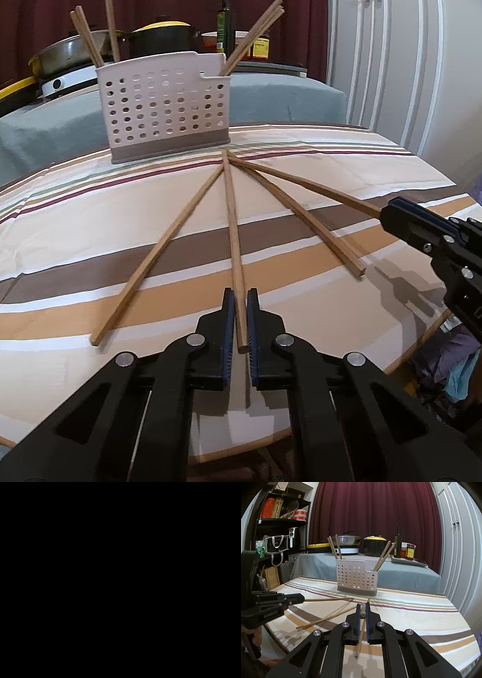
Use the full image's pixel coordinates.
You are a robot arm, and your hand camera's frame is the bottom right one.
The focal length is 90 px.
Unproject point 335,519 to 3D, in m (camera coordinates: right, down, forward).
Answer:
(-0.379, -0.873, 1.004)

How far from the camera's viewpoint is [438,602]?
33.2cm

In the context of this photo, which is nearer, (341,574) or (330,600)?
(330,600)

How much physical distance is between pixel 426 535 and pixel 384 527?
1.676 feet

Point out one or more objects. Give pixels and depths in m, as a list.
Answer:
- pale perforated utensil holder [356, 578]: 0.385 m

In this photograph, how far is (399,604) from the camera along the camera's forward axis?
0.334 meters

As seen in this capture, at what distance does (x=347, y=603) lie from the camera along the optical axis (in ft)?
1.095

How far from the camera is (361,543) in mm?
894

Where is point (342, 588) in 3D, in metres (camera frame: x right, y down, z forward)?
(-0.097, 0.024, 0.426)

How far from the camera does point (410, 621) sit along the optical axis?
0.244 m

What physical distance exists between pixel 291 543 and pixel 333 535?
593 mm

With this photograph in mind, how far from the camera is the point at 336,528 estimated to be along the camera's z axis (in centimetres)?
105.5

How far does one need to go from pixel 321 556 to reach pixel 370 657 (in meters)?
0.792

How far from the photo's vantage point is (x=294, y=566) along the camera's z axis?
0.764 meters

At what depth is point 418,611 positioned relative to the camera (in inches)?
11.21

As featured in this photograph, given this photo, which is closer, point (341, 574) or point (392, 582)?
point (341, 574)

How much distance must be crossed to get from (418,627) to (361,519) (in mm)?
1217

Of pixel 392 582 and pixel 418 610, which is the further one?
pixel 392 582
